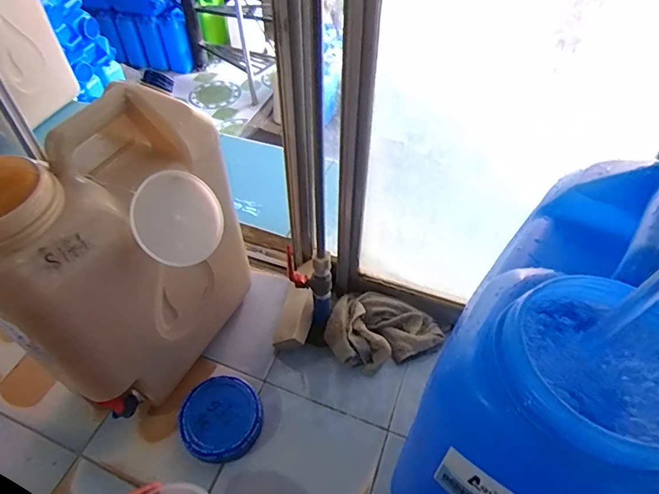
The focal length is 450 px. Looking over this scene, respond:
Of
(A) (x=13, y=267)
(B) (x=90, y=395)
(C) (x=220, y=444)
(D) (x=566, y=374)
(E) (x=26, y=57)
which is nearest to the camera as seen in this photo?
(D) (x=566, y=374)

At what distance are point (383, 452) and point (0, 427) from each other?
2.026ft

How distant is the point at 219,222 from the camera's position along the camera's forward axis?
539 mm

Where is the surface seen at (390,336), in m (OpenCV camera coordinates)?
(0.099, 0.149, 0.746)

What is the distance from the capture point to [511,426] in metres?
0.293

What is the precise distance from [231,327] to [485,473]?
21.53 inches

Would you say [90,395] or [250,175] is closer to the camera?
[90,395]

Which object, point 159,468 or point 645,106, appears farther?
point 159,468

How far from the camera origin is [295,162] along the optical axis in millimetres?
665

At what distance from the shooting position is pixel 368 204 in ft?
2.156

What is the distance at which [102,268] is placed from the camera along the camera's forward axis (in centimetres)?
45.4

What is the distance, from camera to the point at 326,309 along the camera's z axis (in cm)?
73.5

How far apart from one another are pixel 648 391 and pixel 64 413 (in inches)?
30.55

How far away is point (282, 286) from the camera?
84.9cm

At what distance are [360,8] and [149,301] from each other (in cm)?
40.9

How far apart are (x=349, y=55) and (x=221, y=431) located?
53.4cm

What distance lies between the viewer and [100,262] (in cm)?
44.9

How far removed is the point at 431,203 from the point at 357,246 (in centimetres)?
15.2

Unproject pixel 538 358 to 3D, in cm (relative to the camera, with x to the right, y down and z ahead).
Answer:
(13.0, 7.0, 28.6)

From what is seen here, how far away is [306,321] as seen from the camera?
0.721 meters

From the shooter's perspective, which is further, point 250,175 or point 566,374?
point 250,175

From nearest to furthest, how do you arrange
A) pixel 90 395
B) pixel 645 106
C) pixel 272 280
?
pixel 645 106 < pixel 90 395 < pixel 272 280

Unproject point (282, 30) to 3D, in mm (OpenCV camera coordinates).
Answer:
(-56, -256, 524)
